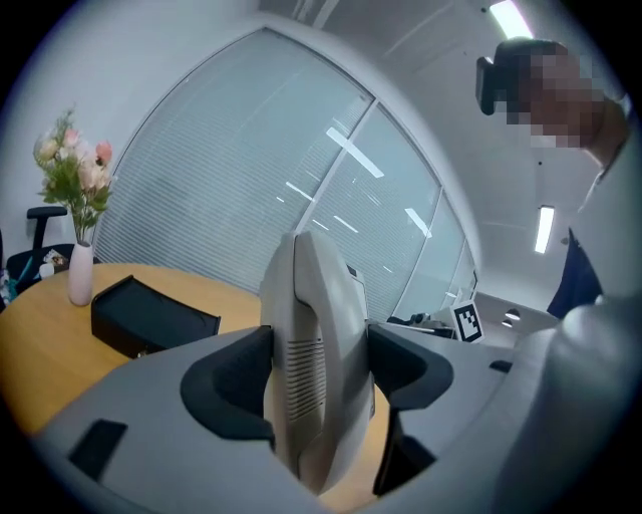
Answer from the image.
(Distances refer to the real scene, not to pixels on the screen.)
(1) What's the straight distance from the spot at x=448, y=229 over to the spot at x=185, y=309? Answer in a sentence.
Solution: The distance from the spot at x=448, y=229 to the spot at x=185, y=309 is 2.318 m.
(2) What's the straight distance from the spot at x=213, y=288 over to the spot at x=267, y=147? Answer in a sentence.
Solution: The distance from the spot at x=213, y=288 to the spot at x=267, y=147 is 0.747 m.
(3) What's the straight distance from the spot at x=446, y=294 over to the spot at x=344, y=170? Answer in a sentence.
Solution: The distance from the spot at x=446, y=294 to the spot at x=344, y=170 is 2.188 m.
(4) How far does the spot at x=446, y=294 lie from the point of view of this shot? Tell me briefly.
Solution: The spot at x=446, y=294 is at a depth of 1.769 m.
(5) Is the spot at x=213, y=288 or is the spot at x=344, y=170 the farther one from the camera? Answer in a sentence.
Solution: From the camera's viewpoint, the farther of the spot at x=213, y=288 and the spot at x=344, y=170 is the spot at x=344, y=170.
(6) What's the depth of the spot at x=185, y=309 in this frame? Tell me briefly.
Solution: The spot at x=185, y=309 is at a depth of 0.266 m.
